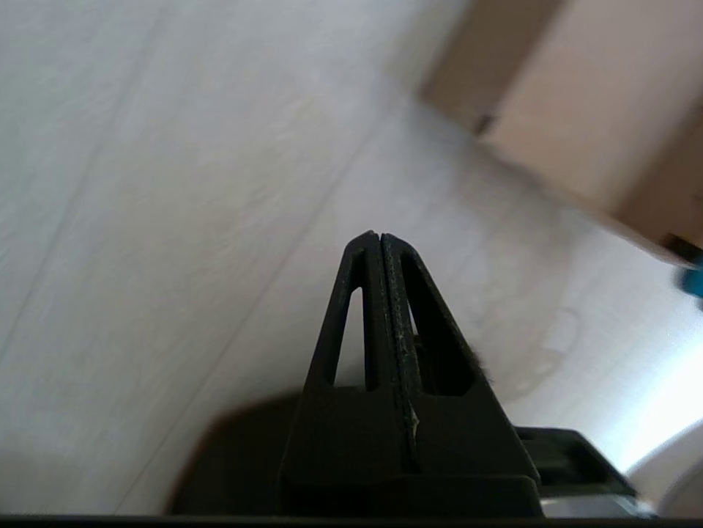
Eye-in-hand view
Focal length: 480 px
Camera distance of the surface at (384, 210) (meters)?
Roughly 0.47 m.
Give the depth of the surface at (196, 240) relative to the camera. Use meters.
Roughly 0.43 m.
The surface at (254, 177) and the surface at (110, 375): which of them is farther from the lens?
The surface at (110, 375).
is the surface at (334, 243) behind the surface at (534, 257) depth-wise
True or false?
False.
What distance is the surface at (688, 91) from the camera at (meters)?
Roughly 0.49 m.
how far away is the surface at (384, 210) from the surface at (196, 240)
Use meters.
Roughly 0.18 m.
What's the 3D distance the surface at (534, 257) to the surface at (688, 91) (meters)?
Roughly 0.22 m.
